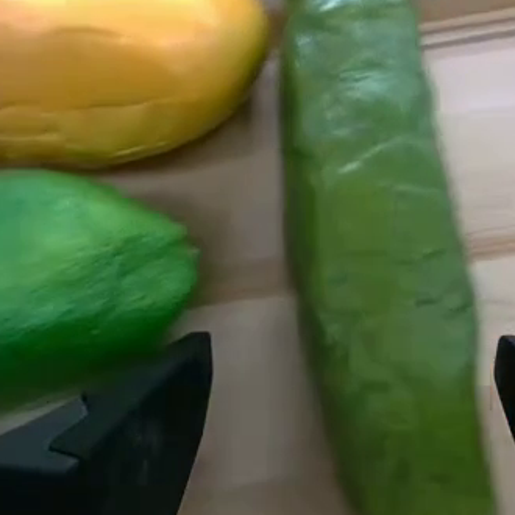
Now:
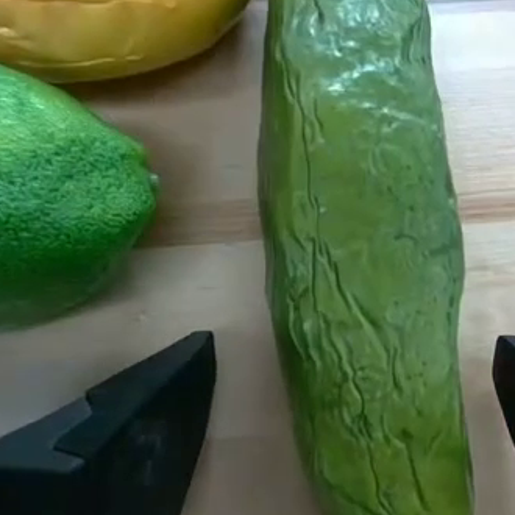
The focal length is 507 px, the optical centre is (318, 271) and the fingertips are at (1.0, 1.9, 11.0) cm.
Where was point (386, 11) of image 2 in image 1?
[395, 90]
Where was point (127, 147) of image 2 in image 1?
[171, 234]
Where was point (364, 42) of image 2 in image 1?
[374, 123]
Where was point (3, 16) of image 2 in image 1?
[49, 125]
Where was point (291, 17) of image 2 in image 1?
[306, 104]
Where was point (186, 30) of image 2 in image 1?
[206, 112]
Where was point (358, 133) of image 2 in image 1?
[376, 211]
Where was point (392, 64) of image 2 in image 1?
[401, 141]
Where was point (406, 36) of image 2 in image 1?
[412, 110]
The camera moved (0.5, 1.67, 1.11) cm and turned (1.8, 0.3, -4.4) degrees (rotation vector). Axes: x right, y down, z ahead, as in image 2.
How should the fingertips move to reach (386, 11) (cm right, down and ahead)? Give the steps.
Same point in image 1: (395, 90)
Lens distortion: small
Corrected for the turn = (395, 90) rotated by (-1.8, -0.3, 4.4) degrees = (404, 114)
Shift in y = 114 - 11 = 103 px
Pixels from centre = 114 - 271 = -157 px
Depth = (focal length · move down - pixels from centre · move ahead) / shift = (507 · 1.67 - (-157) · 1.11) / 103 = (846.69 - (-174.27)) / 103 = 1020.96 / 103 = 9.9 cm
Right of the camera = (x - centre x) · depth / focal length = (386 - 318) · 9.9 / 507 = 1.3 cm
Down from the camera = (y - centre y) · depth / focal length = (11 - 271) · 9.9 / 507 = -5.1 cm
From the fingertips = (right, down, depth) - fingertips = (1.3, -5.1, 9.9) - (1.0, 1.9, 11.0) = (0.3, -7.0, -1.1) cm
Between the fingers? no
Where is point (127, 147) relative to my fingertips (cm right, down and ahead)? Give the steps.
Same point in image 1: (171, 234)
Lens distortion: small
Corrected for the turn = (171, 234) rotated by (-1.8, -0.3, 4.4) degrees = (171, 239)
Shift in y = 239 - 147 = 92 px
Pixels from centre = 239 - 271 = -32 px
Depth = (focal length · move down - pixels from centre · move ahead) / shift = (507 · 1.67 - (-32) · 1.11) / 92 = (846.69 - (-35.52)) / 92 = 882.21 / 92 = 9.6 cm
Right of the camera = (x - centre x) · depth / focal length = (127 - 318) · 9.6 / 507 = -3.6 cm
Down from the camera = (y - centre y) · depth / focal length = (147 - 271) · 9.6 / 507 = -2.3 cm
From the fingertips = (right, down, depth) - fingertips = (-3.6, -2.3, 9.6) - (1.0, 1.9, 11.0) = (-4.6, -4.2, -1.4) cm
Between the fingers? no
